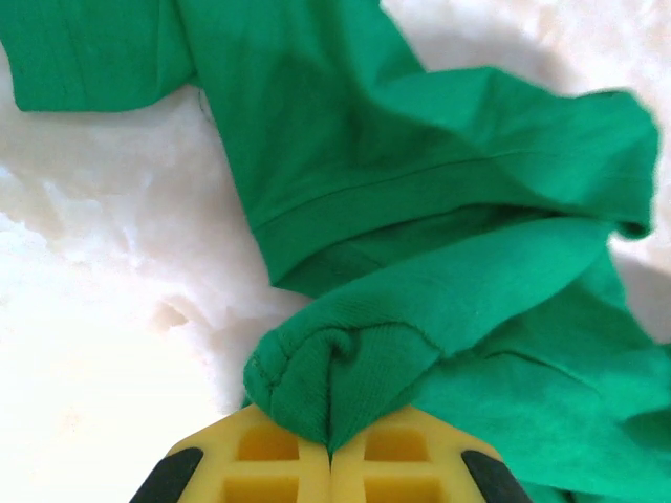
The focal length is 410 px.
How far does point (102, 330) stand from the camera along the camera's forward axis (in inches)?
6.16

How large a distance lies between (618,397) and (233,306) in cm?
17.6

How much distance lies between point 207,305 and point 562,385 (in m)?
0.152

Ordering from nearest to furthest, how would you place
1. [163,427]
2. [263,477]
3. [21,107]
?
[263,477], [21,107], [163,427]

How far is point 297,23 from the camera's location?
0.164 metres

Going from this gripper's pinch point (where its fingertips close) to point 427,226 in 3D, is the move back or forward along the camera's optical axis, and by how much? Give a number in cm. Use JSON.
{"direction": "forward", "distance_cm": 7.6}

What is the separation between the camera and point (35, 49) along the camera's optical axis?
14.0cm

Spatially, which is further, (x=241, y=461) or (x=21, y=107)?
(x=21, y=107)

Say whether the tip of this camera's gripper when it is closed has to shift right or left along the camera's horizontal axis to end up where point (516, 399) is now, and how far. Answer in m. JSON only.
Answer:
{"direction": "right", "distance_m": 0.074}

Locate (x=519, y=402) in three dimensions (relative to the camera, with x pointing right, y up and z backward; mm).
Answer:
(76, -59, -163)

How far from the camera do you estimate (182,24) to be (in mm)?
157

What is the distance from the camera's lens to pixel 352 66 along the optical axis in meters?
0.164

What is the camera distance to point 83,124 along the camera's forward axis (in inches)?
5.97

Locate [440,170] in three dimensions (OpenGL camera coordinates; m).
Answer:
(0.046, 0.035, -0.168)

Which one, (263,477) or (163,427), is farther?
(163,427)

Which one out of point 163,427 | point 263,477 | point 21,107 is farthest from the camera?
point 163,427

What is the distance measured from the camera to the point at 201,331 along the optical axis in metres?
0.169

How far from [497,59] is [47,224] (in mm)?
222

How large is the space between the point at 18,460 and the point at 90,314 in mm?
57

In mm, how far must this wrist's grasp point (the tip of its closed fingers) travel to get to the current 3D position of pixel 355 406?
22

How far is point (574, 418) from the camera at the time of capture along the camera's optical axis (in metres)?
0.176

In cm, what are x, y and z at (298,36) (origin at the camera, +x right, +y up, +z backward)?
(-1.2, 8.8, -16.5)

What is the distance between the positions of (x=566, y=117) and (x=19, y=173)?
8.40 inches

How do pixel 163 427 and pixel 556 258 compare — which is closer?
pixel 556 258

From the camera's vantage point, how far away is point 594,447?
0.610 feet

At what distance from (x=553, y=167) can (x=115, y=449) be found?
20.6cm

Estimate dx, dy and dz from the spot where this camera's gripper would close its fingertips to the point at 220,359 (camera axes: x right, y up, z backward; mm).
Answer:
(-46, -10, -79)
